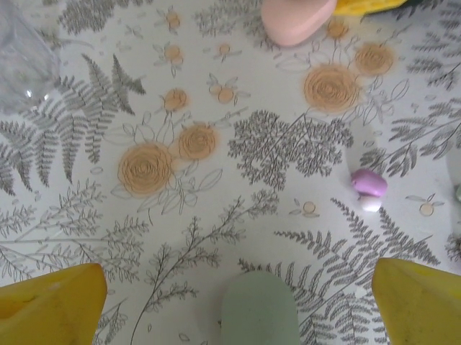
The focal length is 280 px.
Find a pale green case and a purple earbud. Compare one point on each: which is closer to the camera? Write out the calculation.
Pale green case: pixel (259, 313), depth ≈ 14.5 cm
Purple earbud: pixel (369, 182), depth ≈ 17.1 cm
Depths: 14.5 < 17.1
Closer: pale green case
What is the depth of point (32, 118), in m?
0.221
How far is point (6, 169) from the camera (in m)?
0.210
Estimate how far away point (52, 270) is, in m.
0.186
